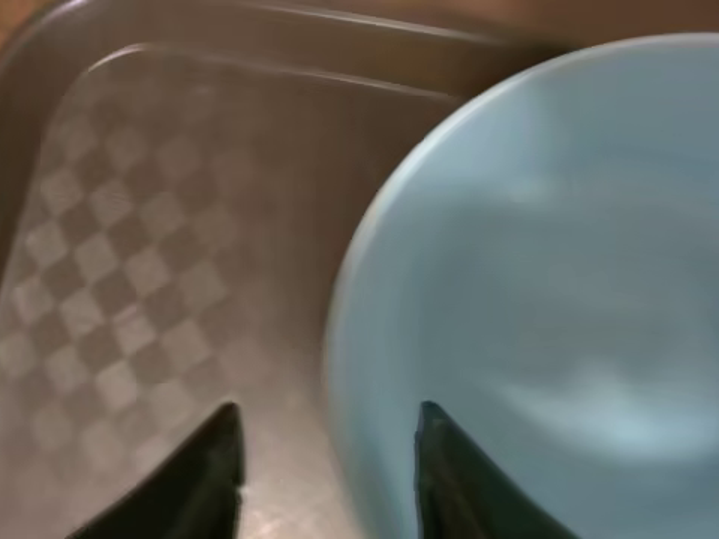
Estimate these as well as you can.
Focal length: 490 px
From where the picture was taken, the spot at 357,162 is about 13.9 cm away.
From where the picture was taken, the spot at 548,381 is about 14.0 cm away.
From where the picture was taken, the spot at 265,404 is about 13.6 cm away.
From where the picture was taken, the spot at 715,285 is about 13.9 cm away.
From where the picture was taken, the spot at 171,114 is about 14.4 cm away.
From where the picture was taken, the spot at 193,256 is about 14.1 cm away.
